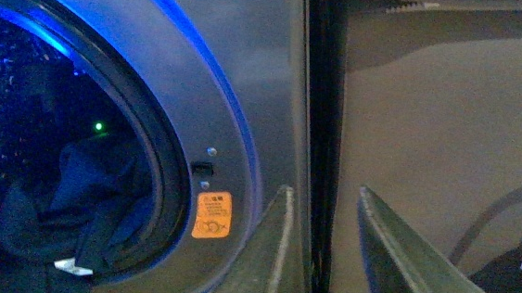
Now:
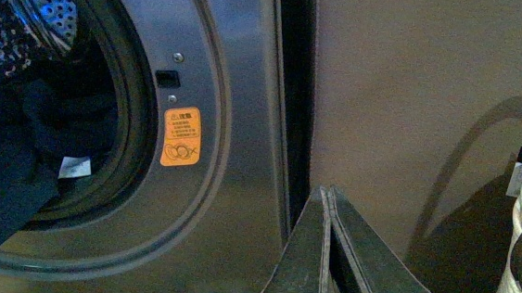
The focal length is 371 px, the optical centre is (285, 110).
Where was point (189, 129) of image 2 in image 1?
[220, 209]
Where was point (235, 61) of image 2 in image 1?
[267, 157]
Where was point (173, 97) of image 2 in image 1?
[206, 184]
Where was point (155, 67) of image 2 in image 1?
[190, 159]
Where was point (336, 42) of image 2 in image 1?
[361, 136]
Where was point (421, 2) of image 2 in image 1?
[443, 106]
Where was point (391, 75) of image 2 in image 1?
[413, 165]
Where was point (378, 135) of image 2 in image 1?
[398, 213]
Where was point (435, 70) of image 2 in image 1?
[454, 161]
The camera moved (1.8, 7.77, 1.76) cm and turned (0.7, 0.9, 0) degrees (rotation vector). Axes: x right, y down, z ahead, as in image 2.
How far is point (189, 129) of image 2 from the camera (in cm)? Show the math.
Match in image 1: (220, 209)
Lens distortion: small
Corrected for the turn = (220, 209) rotated by (-0.7, -0.9, 0) degrees = (214, 214)
Parallax in y = 214 - 129 = 85 px
Pixels from centre = 214 - 110 = 104 px
Depth = (focal length × move down - pixels from centre × move ahead) / parallax = (371 × 7.77 - 104 × 1.76) / 85 = (2882.67 - 183.04) / 85 = 2699.63 / 85 = 31.8 cm
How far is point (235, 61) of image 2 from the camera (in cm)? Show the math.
Match in image 1: (267, 157)
Lens distortion: small
Corrected for the turn = (267, 157) rotated by (-0.7, -0.9, 0) degrees = (261, 162)
Parallax in y = 162 - 61 = 101 px
Pixels from centre = 162 - 110 = 52 px
Depth = (focal length × move down - pixels from centre × move ahead) / parallax = (371 × 7.77 - 52 × 1.76) / 101 = (2882.67 - 91.52) / 101 = 2791.15 / 101 = 27.6 cm
